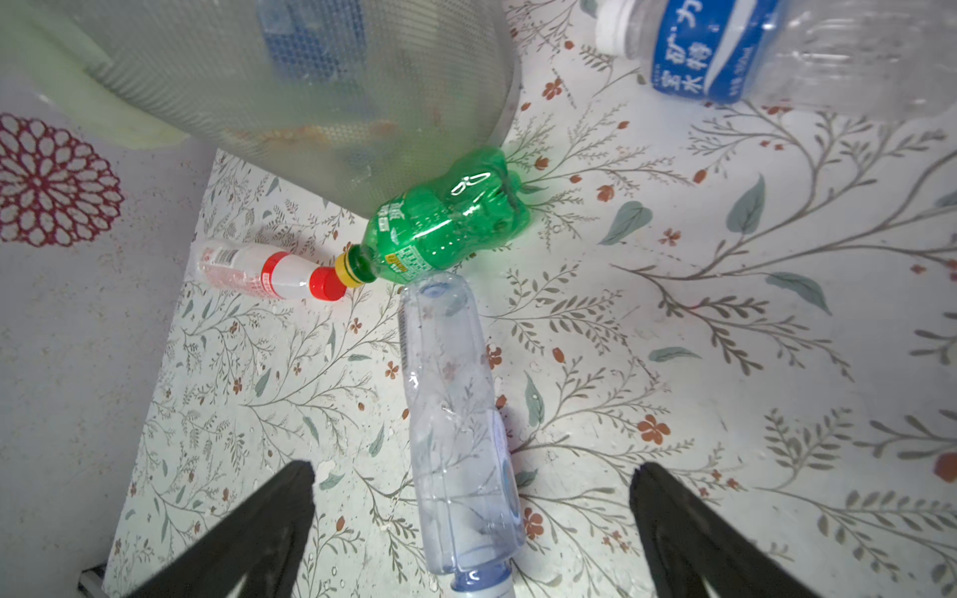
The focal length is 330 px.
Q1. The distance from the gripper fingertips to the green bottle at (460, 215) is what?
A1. The green bottle is 16.1 cm away.

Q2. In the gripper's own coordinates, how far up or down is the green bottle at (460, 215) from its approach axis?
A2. It's 3.2 cm up in the gripper's frame.

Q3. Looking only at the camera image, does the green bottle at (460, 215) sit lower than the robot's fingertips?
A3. No.

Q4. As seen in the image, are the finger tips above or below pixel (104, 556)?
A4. In the image, the finger tips are above pixel (104, 556).

